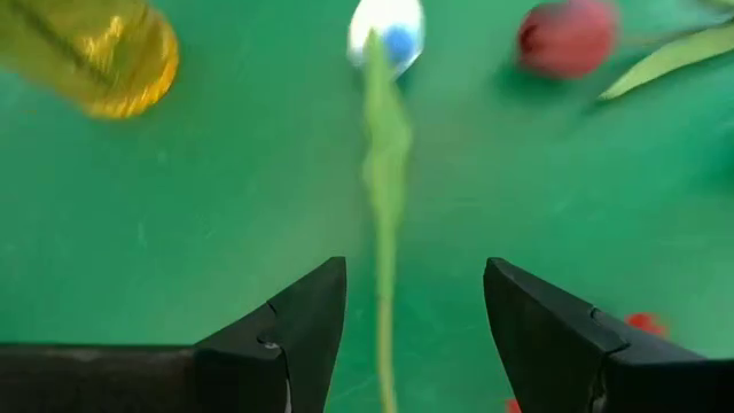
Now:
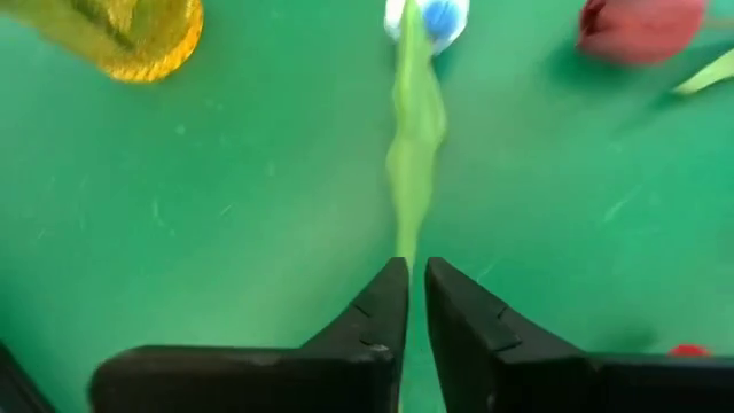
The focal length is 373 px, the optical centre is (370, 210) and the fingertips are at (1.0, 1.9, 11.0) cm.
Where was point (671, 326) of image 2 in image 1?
[625, 299]
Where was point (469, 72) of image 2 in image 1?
[427, 89]
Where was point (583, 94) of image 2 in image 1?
[527, 103]
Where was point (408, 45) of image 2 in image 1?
[375, 69]
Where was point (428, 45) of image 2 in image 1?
[391, 68]
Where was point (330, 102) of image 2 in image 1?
[304, 124]
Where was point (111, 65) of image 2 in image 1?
[92, 102]
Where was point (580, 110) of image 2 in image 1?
[526, 118]
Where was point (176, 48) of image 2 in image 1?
[155, 82]
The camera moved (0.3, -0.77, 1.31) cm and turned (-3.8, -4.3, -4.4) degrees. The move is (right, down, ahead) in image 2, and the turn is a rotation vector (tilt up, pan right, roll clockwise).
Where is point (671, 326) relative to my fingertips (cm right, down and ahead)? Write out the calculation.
In image 1: (625, 299)
Lens distortion: small
With the camera's turn undone = (625, 299) rotated by (3.8, 4.3, 4.4) degrees = (657, 298)
Shift in y = 298 − 326 = -28 px
Pixels from centre = 298 − 210 = 88 px
Depth = (focal length × move down − pixels from centre × move ahead) ÷ shift = (373 × (-0.77) − 88 × 1.31) ÷ (-28) = (-287.21 − 115.28) ÷ (-28) = -402.49 ÷ (-28) = 14.4 cm
Right of the camera ≈ 11.8 cm
Down from the camera ≈ 4.6 cm
Offset = (right, down, depth) − fingertips = (11.8, 4.6, 14.4) − (1.0, 1.9, 11.0) = (10.8, 2.7, 3.4) cm
Would closing now pinch that exact spot? no
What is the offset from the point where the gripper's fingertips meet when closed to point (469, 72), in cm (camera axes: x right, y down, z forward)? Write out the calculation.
In image 1: (427, 89)
Lens distortion: small
With the camera's turn undone = (427, 89) rotated by (3.8, 4.3, 4.4) degrees = (468, 65)
Shift in y = 65 − 72 = -7 px, too small to triangulate
Depth by eye ≈ 16.2 cm
Right of the camera = (x − centre x) × depth ÷ focal length = (469 − 370) × 16.2 ÷ 373 = 4.3 cm
Down from the camera = (y − centre y) × depth ÷ focal length = (72 − 210) × 16.2 ÷ 373 = -6.0 cm
Offset = (right, down, depth) − fingertips = (4.3, -6.0, 16.2) − (1.0, 1.9, 11.0) = (3.3, -7.9, 5.2) cm
Would closing now pinch that exact spot? no
